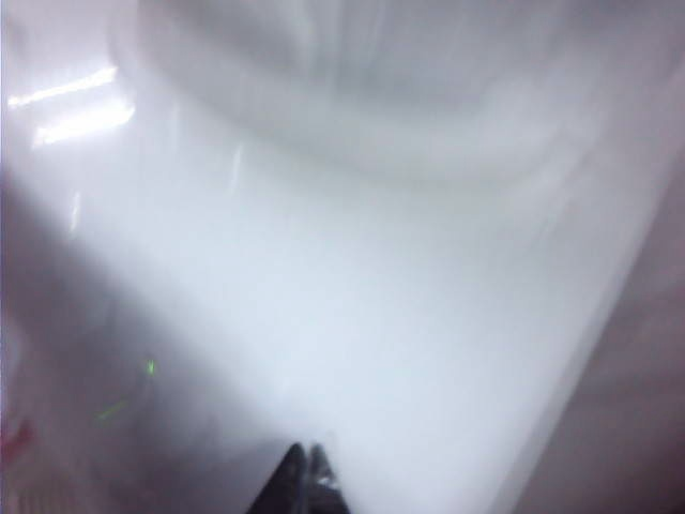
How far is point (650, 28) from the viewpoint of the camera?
0.26 metres

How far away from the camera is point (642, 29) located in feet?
0.83

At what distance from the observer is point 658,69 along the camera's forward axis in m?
0.26
